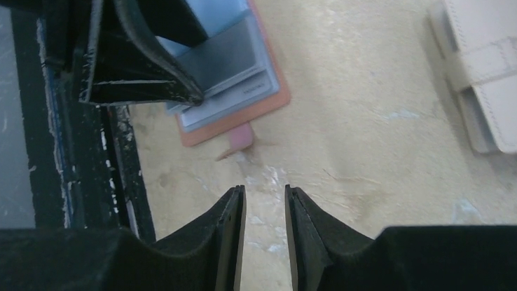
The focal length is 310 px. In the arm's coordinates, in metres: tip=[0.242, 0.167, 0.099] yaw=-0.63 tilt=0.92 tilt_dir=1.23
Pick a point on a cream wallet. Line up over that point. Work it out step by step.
Cream wallet: pixel (496, 15)
Spot straight below the gripper: (307, 188)
Error right in the image ≈ 0.120 m
Error up in the image ≈ 0.101 m
Image right, in the arm's axes = (cos(yaw), sin(yaw)) = (cos(-0.63), sin(-0.63)) = (0.808, -0.589)
Image up, in the arm's axes = (-sin(yaw), cos(yaw)) = (0.589, 0.808)
Move = error right · image right + error up · image up = 0.120 · (0.808, -0.589) + 0.101 · (0.589, 0.808) = (0.156, 0.011) m
Target = tip + move = (0.242, 0.167) + (0.156, 0.011) = (0.398, 0.178) m
Distance to move = √(0.156² + 0.011²) = 0.156 m
Lined up before moving (within 0.02 m)? 0.156 ≥ 0.02, so no
